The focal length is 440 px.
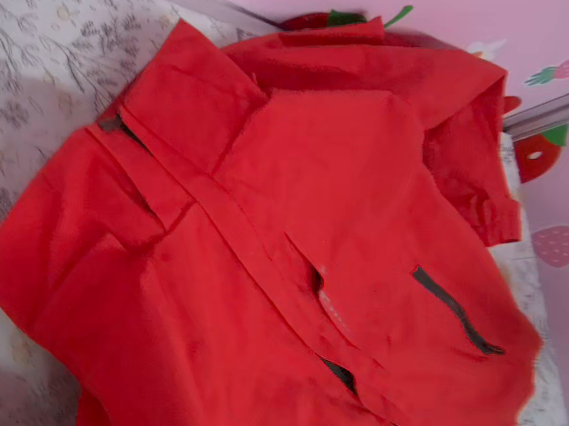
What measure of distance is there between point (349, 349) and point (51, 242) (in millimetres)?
268

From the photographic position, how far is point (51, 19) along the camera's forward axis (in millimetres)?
291

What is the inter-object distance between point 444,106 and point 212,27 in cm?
24.7

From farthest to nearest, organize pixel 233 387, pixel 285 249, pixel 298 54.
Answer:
pixel 298 54 > pixel 285 249 > pixel 233 387

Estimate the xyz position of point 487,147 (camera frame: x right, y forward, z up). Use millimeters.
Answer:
(210, 584, 64)

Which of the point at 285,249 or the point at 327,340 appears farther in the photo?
the point at 327,340

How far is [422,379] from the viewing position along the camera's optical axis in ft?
1.531

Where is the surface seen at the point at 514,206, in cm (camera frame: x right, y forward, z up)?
(24.5, 60.4, 0.3)

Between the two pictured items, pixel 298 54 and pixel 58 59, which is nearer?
pixel 58 59

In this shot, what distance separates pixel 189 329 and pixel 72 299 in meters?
0.068

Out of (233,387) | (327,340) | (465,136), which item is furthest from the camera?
(465,136)

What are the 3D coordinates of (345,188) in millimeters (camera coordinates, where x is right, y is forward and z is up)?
(44, 393, 17)

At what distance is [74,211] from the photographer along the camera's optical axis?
22.8 centimetres

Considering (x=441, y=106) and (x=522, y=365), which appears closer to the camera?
(x=441, y=106)

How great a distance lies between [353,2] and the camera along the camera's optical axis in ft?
1.656

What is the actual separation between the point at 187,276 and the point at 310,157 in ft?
0.485

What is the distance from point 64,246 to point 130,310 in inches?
2.05

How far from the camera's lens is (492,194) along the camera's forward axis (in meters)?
0.576

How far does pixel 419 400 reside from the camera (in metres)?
0.456

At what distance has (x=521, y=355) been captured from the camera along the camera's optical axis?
0.631m

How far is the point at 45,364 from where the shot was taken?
0.770ft

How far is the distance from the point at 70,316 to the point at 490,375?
0.498m

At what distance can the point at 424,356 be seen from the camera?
0.477 m
